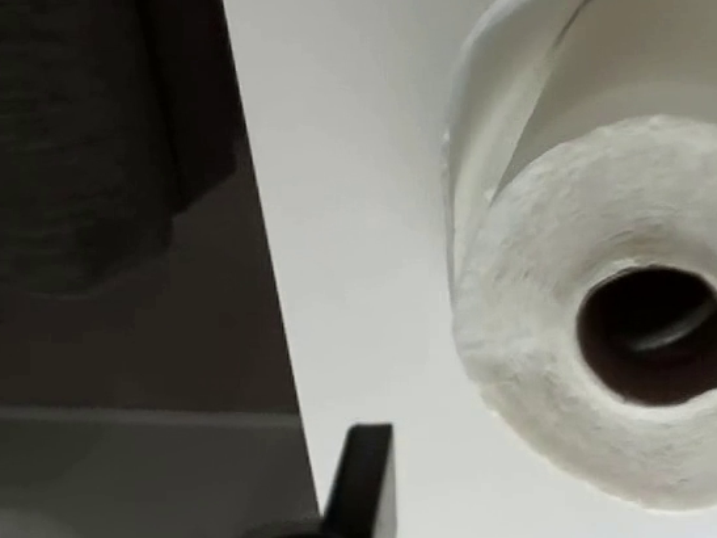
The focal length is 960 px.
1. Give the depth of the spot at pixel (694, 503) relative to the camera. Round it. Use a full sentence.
The depth of the spot at pixel (694, 503) is 27 centimetres.
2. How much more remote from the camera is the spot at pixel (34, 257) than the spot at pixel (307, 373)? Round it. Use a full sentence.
The offset in depth of the spot at pixel (34, 257) relative to the spot at pixel (307, 373) is 43 centimetres.
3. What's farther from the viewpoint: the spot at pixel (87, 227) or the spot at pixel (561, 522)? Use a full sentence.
Of the spot at pixel (87, 227) and the spot at pixel (561, 522), the one with the larger depth is the spot at pixel (87, 227).
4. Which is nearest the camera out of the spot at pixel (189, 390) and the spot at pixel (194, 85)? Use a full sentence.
Of the spot at pixel (189, 390) and the spot at pixel (194, 85), the camera is closer to the spot at pixel (194, 85).
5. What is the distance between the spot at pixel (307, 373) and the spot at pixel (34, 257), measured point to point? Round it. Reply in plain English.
Straight-line distance, the spot at pixel (307, 373) to the spot at pixel (34, 257): 53 centimetres.
